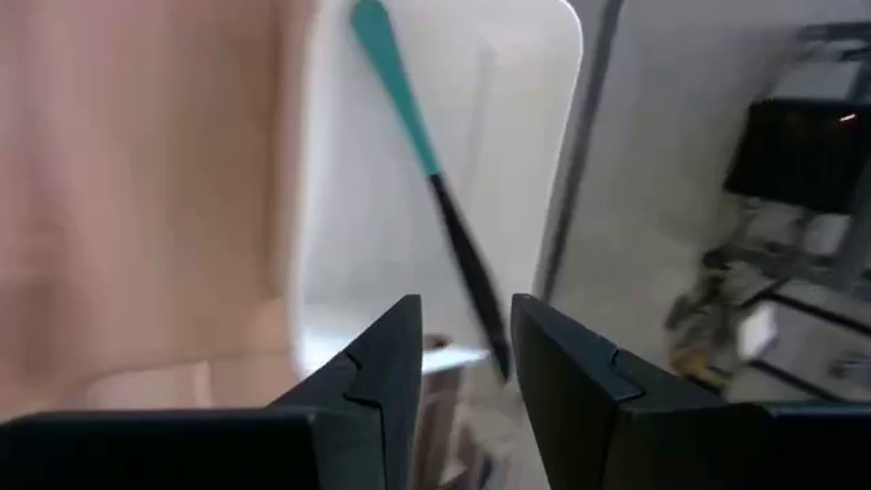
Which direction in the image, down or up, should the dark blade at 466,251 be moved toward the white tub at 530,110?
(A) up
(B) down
A
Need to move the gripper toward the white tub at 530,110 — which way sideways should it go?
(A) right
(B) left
A
